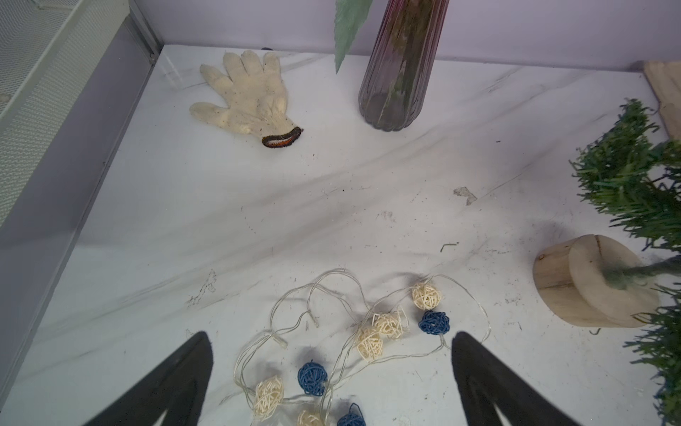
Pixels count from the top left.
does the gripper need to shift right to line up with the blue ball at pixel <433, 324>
Yes.
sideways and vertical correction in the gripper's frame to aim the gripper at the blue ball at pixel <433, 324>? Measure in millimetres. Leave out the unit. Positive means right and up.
[110, -140]
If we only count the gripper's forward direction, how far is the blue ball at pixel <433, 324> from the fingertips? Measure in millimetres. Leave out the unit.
122
